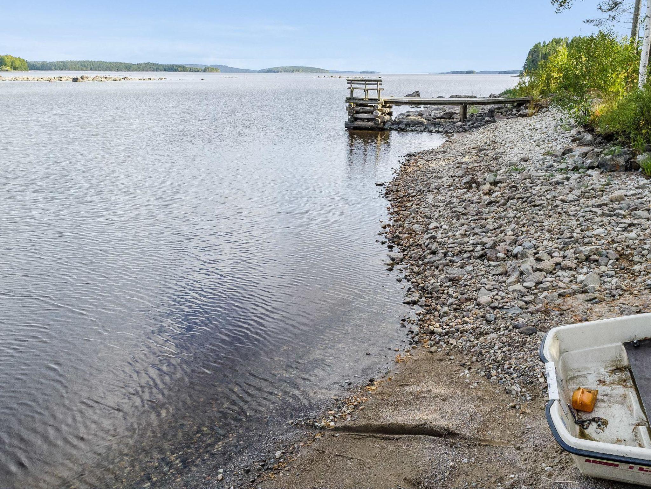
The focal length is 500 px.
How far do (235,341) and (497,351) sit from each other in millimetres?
4236

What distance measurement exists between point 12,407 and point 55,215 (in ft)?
32.6

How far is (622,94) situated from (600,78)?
1712 millimetres

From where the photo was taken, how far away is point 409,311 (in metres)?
9.39

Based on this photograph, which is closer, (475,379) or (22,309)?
(475,379)

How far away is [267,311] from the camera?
9.52 metres

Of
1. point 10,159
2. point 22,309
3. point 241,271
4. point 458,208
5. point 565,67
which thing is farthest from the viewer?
point 10,159

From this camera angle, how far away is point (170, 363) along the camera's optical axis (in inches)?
311

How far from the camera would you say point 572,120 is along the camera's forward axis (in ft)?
62.6

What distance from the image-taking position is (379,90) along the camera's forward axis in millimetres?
38125

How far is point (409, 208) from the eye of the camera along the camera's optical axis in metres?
16.0

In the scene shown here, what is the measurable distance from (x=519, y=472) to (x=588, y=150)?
39.8ft

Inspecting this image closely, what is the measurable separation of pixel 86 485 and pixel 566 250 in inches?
341

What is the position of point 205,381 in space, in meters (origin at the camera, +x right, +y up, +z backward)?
(-1.79, -2.04, -7.40)

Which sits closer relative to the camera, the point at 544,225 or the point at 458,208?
the point at 544,225

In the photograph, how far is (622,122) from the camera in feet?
45.1

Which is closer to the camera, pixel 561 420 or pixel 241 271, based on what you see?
pixel 561 420

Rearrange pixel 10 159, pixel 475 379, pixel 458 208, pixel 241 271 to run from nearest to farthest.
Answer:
pixel 475 379 → pixel 241 271 → pixel 458 208 → pixel 10 159

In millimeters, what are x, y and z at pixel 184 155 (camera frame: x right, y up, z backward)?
(-7550, 4775, -26625)

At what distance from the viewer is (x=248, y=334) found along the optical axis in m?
8.69

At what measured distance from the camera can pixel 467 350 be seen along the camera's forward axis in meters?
7.56

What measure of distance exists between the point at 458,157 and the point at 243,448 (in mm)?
17281

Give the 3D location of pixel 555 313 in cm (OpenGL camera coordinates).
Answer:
(355, -106, -766)
